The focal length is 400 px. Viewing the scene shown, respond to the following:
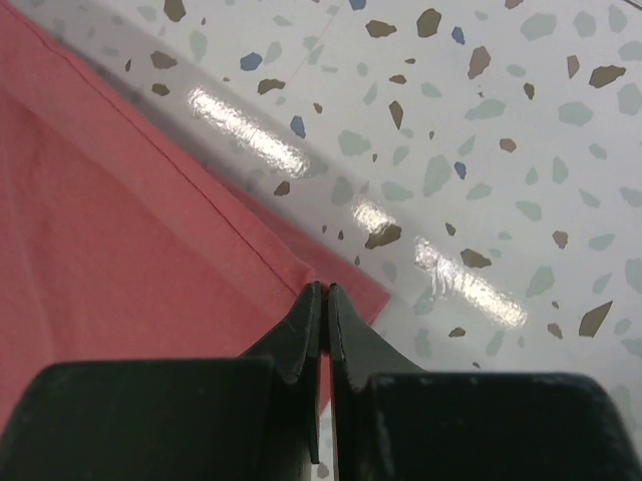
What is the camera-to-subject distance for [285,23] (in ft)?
0.87

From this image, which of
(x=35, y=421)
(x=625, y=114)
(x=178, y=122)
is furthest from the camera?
(x=178, y=122)

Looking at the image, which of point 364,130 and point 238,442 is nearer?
point 238,442

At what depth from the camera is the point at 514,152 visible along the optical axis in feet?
0.80

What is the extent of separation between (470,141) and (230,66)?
0.17 meters

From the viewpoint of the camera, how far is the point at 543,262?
24.1cm

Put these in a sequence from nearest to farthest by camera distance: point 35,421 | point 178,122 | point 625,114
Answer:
point 35,421 < point 625,114 < point 178,122

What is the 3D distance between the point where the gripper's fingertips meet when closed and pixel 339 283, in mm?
106

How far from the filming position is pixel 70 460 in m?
0.03

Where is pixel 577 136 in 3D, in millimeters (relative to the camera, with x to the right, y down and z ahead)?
(151, -67, 237)

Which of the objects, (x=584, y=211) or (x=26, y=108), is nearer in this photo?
(x=584, y=211)

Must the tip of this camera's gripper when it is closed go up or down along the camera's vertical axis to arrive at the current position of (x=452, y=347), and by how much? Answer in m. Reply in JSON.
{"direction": "down", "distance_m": 0.046}

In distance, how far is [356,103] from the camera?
257mm

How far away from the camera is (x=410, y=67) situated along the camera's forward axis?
0.826 ft

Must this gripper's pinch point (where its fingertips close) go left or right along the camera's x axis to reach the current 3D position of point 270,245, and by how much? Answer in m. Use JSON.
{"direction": "left", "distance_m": 0.027}

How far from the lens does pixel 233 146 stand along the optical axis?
0.885 feet

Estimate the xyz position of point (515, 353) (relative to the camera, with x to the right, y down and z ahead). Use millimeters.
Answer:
(116, 66, 244)

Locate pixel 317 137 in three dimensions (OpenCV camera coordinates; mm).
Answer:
(-8, -72, 261)

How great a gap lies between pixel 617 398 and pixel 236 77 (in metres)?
0.32

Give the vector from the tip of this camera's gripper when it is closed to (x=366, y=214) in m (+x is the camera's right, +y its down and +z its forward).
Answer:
(0.026, -0.039, 0.107)

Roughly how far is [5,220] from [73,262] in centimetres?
6.2

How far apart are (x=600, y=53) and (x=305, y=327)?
0.839 ft

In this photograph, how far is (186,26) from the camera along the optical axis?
275 millimetres

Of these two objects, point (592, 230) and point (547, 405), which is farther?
point (592, 230)

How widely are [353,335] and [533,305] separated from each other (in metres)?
0.19

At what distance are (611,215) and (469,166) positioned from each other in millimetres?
88

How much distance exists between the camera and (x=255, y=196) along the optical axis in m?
0.27
